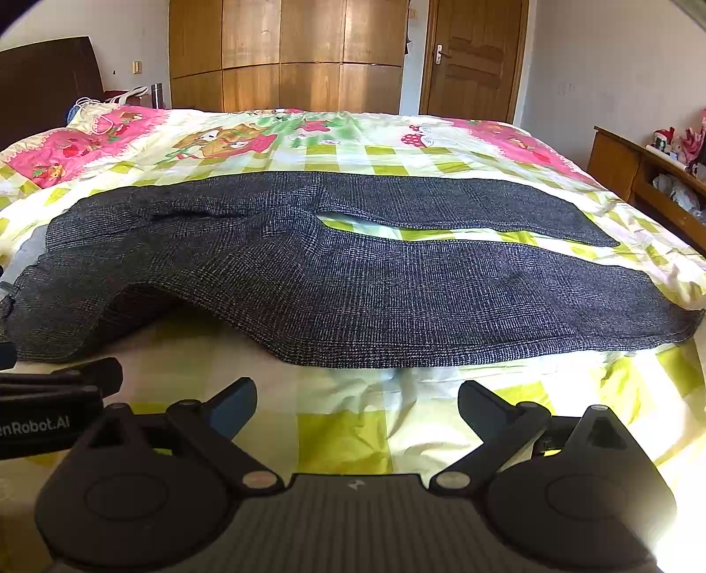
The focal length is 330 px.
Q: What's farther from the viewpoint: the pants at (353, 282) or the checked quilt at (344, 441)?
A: The pants.
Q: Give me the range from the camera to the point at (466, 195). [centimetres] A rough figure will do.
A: 42 centimeters.
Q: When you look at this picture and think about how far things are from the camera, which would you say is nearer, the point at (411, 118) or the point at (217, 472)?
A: The point at (217, 472).
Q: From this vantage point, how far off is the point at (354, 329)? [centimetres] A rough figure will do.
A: 23 centimeters.
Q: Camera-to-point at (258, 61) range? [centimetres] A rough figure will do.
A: 171 centimeters.
